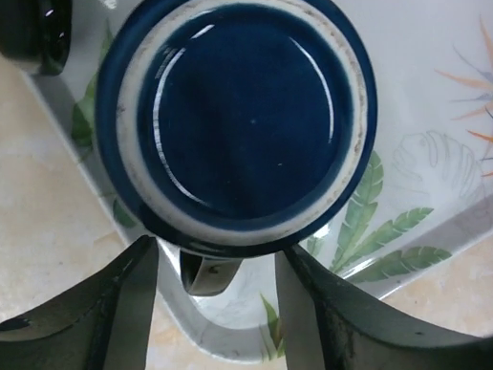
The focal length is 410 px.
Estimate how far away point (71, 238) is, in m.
0.201
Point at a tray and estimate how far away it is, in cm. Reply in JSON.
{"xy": [471, 29], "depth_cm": 21.4}
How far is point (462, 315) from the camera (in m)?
0.260
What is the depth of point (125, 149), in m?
0.108
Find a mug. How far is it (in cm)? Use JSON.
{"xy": [237, 91], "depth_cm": 11.2}
